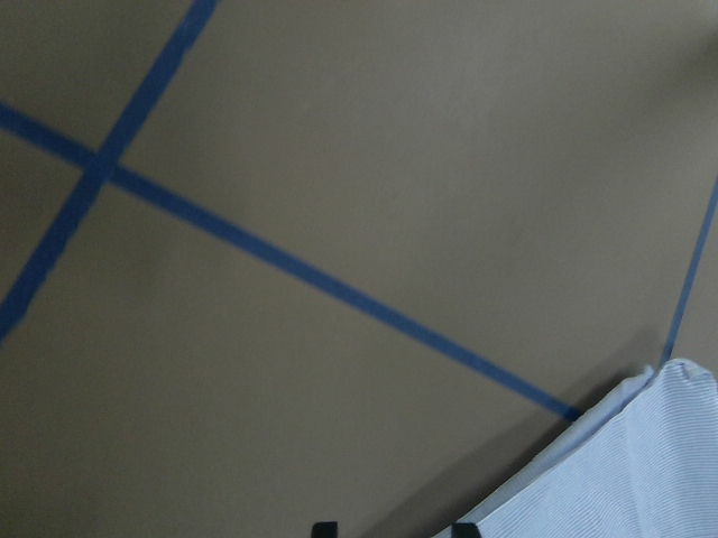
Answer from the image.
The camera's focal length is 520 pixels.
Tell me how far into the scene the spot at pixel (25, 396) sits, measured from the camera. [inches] 8.7 inches
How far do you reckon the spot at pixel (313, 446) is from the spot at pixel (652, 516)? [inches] 11.1 inches
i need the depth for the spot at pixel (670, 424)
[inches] 16.0 inches
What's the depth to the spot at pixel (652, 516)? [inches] 15.3 inches
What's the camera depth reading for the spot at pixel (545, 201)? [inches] 14.3 inches
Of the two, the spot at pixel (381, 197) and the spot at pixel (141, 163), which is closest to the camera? The spot at pixel (141, 163)
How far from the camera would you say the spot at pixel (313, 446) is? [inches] 10.9 inches
